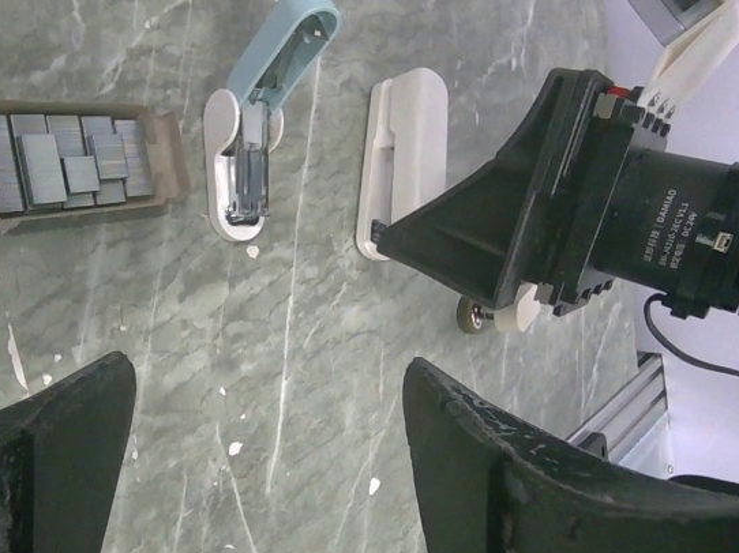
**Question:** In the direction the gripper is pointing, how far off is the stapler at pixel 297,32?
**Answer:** 14.4 centimeters from the fingertips.

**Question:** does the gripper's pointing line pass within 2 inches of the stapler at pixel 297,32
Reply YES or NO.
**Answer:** YES

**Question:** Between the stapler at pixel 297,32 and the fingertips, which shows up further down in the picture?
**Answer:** The fingertips are further down in the picture.

